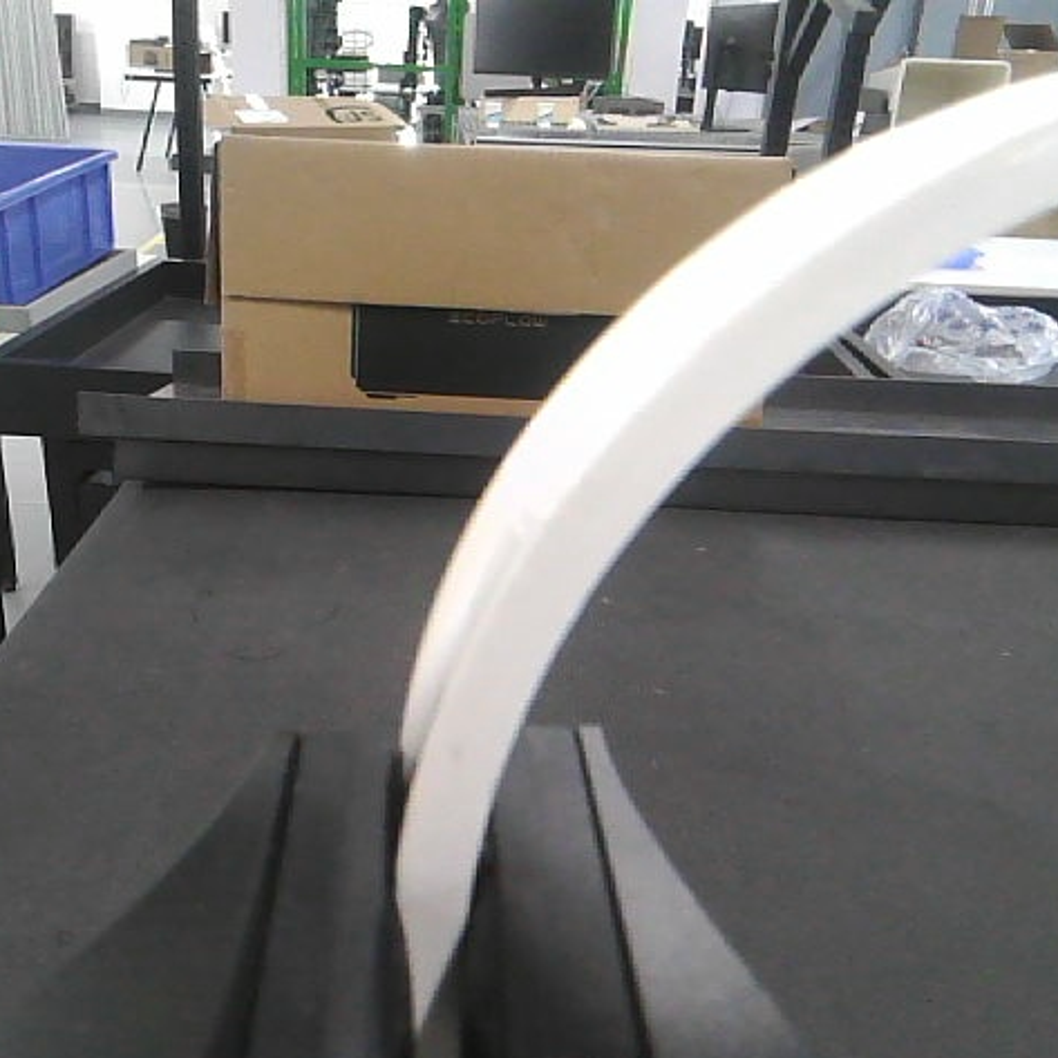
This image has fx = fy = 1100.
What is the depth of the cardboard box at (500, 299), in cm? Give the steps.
Real size ≈ 21.6 cm
Edge pixels: (497, 413), (506, 149)
Size in pixels = √((506 - 497)² + (413 - 149)²) = 264 px
Depth = focal length · real size / size in pixels = 1100 · 21.6 / 264 = 90.0 cm
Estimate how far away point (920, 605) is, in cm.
81.3
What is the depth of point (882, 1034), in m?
0.47
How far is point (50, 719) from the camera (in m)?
0.66
